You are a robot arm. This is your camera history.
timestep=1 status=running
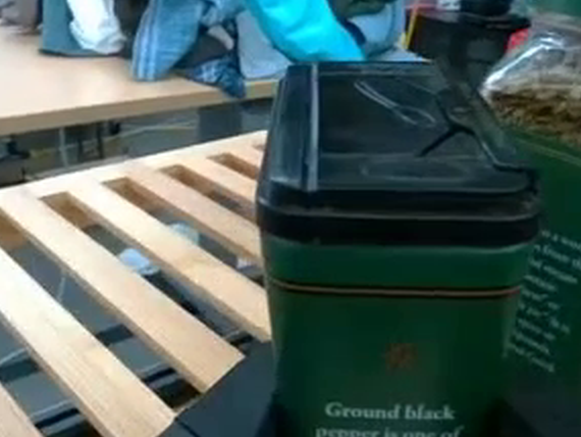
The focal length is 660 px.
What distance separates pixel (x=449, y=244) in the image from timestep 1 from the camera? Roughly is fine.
3in.

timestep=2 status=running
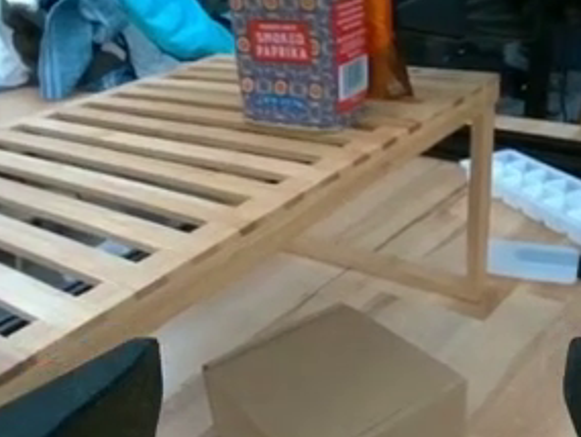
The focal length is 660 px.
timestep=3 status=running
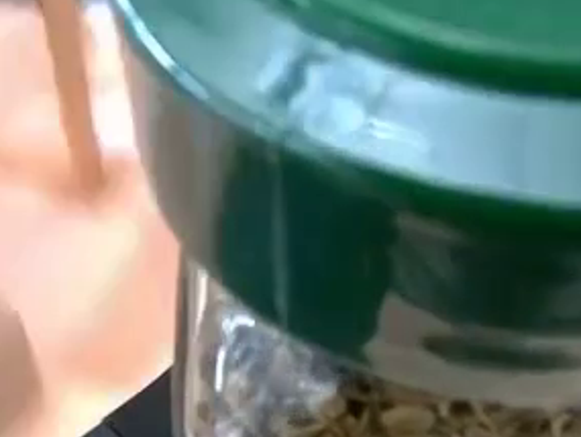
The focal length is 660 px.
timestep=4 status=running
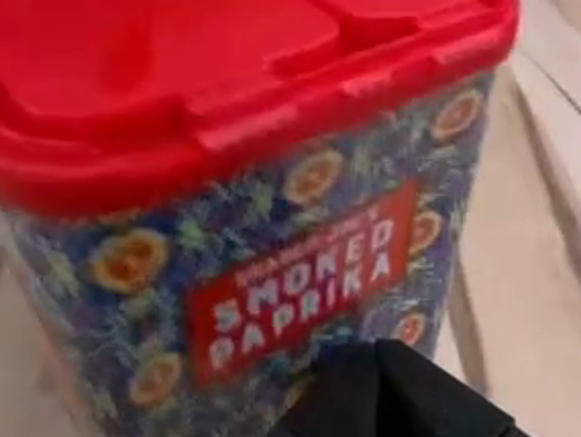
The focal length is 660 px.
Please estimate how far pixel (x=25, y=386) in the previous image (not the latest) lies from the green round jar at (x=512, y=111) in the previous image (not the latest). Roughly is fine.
10in.

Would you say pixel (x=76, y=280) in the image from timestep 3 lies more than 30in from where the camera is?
No.

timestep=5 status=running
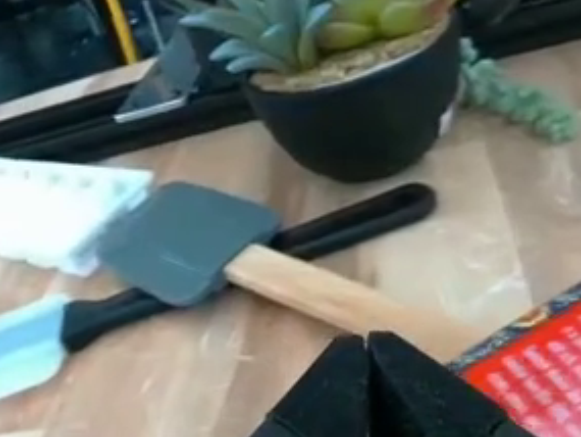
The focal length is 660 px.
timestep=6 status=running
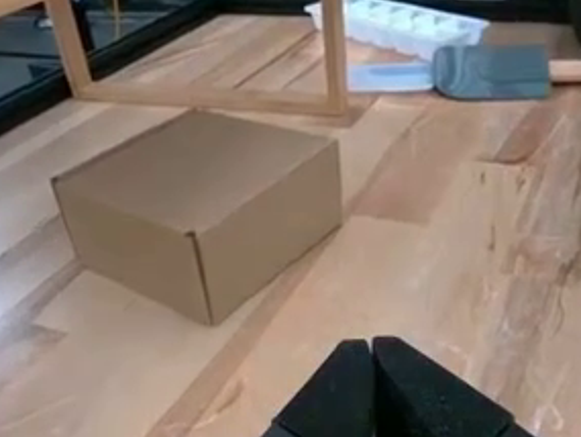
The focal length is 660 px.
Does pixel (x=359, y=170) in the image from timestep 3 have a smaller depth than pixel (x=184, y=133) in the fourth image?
Yes.

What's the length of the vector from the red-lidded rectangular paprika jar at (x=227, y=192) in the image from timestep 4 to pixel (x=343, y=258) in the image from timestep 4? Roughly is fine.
1in.

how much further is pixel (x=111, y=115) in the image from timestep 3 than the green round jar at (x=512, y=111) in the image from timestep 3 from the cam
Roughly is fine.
17in.

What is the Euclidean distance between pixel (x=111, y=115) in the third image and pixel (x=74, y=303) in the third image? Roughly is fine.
8in.

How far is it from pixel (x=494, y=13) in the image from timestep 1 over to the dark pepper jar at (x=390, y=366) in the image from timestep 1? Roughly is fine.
99in.

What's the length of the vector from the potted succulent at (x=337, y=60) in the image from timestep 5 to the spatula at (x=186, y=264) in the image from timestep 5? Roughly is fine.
4in.

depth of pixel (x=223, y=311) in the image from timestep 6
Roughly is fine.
13in.

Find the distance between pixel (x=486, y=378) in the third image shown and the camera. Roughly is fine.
2in.

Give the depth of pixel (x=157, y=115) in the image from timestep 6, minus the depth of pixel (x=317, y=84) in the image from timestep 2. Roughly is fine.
8in.

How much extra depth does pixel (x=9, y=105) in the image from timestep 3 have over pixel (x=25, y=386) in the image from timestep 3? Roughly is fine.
9in.

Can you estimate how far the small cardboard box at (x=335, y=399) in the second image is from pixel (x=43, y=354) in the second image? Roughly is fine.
7in.

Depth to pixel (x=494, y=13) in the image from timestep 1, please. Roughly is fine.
93in.

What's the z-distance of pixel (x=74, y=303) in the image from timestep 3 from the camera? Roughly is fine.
13in.

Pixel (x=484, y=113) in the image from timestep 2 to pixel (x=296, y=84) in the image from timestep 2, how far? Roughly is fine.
6in.

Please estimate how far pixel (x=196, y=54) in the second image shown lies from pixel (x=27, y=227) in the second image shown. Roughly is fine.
51in.

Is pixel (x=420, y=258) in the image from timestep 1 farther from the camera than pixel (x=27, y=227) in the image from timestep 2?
No.

